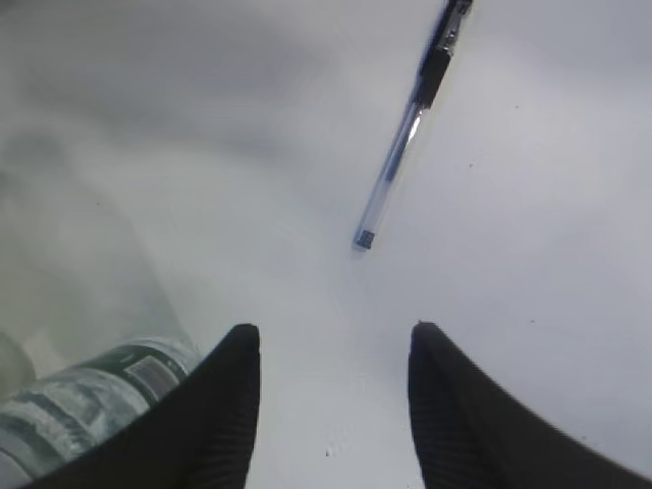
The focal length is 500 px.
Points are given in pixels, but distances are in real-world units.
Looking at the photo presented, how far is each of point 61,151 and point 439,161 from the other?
20.3cm

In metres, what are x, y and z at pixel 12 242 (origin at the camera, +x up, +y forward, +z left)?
(-0.008, 0.264, 0.164)

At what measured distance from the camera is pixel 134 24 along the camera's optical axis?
10.75 inches

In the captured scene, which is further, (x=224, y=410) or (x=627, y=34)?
(x=627, y=34)

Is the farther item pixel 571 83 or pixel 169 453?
pixel 571 83

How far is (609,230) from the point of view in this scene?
279 millimetres

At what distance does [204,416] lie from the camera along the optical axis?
0.079m

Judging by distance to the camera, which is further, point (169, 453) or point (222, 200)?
point (222, 200)

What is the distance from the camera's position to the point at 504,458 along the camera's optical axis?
0.221 feet

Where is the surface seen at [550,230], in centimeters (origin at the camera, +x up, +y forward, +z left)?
(-0.1, 27.7, -12.3)

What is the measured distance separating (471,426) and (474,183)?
215 millimetres

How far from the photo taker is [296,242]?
0.270 metres

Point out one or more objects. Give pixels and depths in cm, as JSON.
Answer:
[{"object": "bottle", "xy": [92, 398], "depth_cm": 16.6}]

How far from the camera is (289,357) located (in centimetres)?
26.7

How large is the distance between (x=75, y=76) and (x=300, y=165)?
0.128 metres

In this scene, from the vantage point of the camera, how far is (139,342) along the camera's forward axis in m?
0.247

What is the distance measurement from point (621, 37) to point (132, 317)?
31.0 cm

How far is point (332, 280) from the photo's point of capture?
27.0 centimetres
